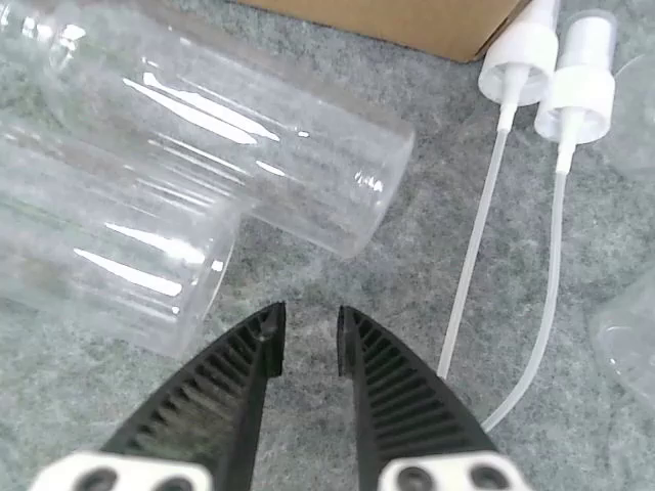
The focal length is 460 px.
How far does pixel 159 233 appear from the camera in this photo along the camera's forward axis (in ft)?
0.468

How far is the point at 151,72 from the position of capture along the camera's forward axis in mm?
147

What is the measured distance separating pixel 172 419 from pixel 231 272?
0.063m

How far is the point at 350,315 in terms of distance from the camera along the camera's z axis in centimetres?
12.5

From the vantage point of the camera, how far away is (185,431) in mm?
85

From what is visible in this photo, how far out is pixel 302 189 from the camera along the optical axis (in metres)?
0.152

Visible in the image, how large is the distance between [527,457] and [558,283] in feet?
0.193

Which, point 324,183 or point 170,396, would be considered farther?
point 324,183

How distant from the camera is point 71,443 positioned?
0.426ft

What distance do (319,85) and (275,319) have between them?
3.34 inches

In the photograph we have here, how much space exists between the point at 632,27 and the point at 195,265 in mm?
189

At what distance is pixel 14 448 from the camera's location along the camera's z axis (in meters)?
0.127

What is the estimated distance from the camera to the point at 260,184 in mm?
150

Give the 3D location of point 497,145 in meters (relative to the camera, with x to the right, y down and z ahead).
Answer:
(0.055, -0.034, 0.158)

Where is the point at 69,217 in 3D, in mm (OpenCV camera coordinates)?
(-80, -9, 139)

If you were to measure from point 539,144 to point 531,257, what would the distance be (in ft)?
0.136

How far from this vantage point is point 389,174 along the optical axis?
15.7cm

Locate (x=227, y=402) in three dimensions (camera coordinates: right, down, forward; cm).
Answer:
(-2.2, 3.1, 9.2)

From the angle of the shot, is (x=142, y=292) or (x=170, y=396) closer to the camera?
(x=170, y=396)

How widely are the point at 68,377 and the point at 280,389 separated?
0.061 m
